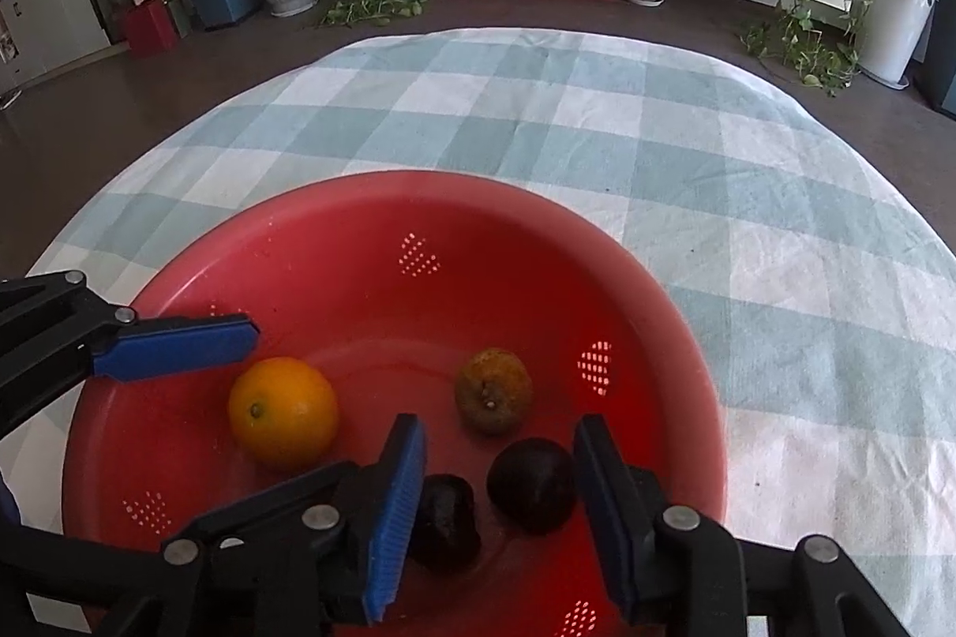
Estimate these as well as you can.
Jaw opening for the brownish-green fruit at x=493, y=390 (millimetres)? 26 millimetres.
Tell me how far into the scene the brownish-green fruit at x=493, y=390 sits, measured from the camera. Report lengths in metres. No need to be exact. 0.15 metres.
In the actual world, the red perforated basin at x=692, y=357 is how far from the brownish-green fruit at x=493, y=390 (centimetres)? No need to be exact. 6 centimetres.
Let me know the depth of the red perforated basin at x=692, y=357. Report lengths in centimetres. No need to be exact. 12 centimetres.
